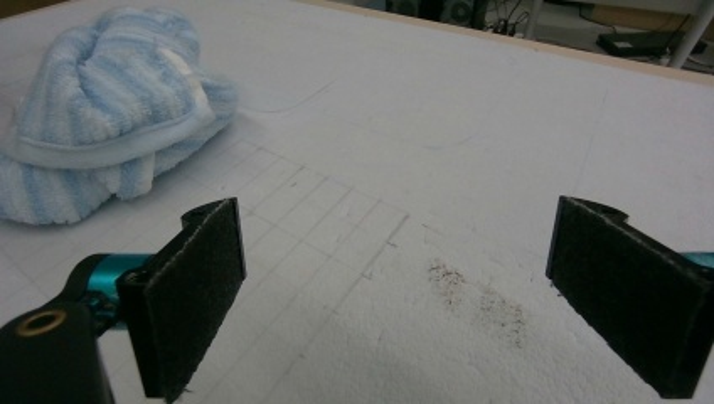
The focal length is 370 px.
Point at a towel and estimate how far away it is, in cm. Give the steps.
Pixel: (101, 108)
Endpoints: (49, 48), (143, 193)
Span in the image = √((143 - 49)² + (193 - 48)²) = 173 px
Physical span ≈ 9.5 cm
Distance = focal length · physical span / span in the image = 370 · 9.5 / 173 = 20.3 cm
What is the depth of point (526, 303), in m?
0.165
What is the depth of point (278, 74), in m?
0.336
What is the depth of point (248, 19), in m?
0.442
